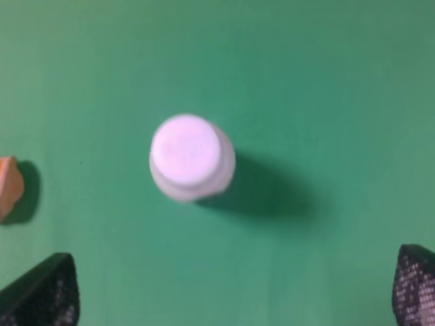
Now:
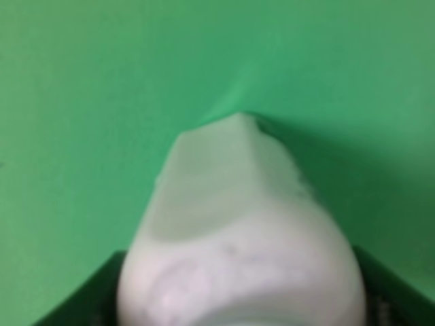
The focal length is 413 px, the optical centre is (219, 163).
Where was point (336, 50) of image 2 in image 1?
[249, 118]
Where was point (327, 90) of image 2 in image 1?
[245, 136]
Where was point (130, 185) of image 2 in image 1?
[143, 179]
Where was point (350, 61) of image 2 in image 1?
[256, 123]
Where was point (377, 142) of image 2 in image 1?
[271, 163]
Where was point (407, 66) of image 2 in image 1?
[283, 127]
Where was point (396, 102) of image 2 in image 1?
[279, 143]
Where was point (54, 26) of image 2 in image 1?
[119, 100]
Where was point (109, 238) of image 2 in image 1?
[127, 209]
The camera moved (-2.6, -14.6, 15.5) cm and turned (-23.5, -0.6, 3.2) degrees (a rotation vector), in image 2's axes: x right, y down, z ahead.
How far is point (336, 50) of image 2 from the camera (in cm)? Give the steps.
Same point in image 1: (249, 118)
Lens distortion: small
Without the rotation = (249, 118) rotated by (23.5, 0.6, -3.2) degrees = (250, -75)
Parallax in y = -75 - 50 = -125 px
Pixels from centre = -75 - 163 = -238 px
Depth = (focal length · move down - pixels from centre · move ahead) / parallax = (413 · (-14.6) - (-238) · 15.5) / (-125) = (-6029.8 - (-3689)) / (-125) = -2340.8 / (-125) = 18.7 cm
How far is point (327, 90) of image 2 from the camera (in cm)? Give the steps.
Same point in image 1: (245, 136)
Lens distortion: small
Without the rotation = (245, 136) rotated by (23.5, 0.6, -3.2) degrees = (246, -51)
Parallax in y = -51 - 90 = -141 px
Pixels from centre = -51 - 163 = -214 px
Depth = (focal length · move down - pixels from centre · move ahead) / parallax = (413 · (-14.6) - (-214) · 15.5) / (-141) = (-6029.8 - (-3317)) / (-141) = -2712.8 / (-141) = 19.2 cm
